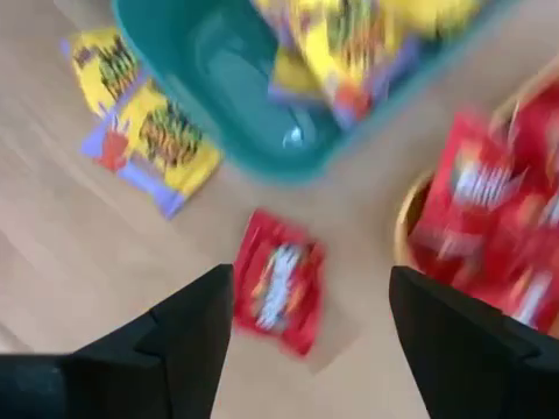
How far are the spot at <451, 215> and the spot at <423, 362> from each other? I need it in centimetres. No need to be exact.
13cm.
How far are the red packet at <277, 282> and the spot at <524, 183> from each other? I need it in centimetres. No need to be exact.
15cm.
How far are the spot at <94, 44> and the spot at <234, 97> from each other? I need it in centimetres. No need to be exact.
10cm.
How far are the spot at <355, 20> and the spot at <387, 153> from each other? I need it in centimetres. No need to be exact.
9cm.
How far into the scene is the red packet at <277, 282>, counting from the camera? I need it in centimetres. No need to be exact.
25cm.
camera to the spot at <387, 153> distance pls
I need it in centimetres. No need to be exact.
26cm.
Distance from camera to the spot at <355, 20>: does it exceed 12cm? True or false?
True.
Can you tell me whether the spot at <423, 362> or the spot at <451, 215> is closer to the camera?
The spot at <423, 362>.
